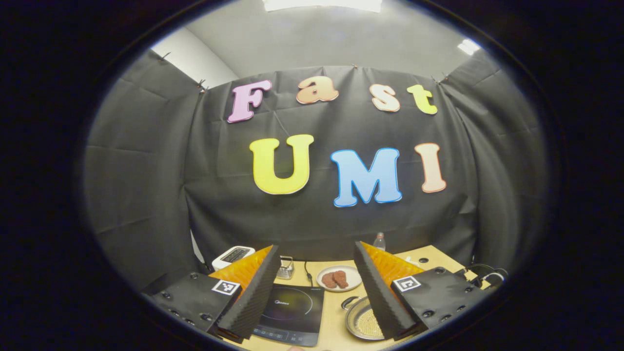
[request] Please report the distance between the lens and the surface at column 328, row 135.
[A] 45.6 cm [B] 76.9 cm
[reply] [B] 76.9 cm
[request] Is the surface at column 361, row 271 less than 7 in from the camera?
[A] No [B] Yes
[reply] [B] Yes
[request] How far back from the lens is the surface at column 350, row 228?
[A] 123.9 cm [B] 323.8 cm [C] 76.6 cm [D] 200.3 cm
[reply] [C] 76.6 cm
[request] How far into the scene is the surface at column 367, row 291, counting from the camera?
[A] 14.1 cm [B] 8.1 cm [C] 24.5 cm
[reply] [B] 8.1 cm
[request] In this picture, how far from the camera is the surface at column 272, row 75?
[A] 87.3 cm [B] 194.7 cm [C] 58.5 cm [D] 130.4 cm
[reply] [A] 87.3 cm
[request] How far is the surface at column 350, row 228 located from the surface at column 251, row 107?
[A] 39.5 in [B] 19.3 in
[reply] [A] 39.5 in
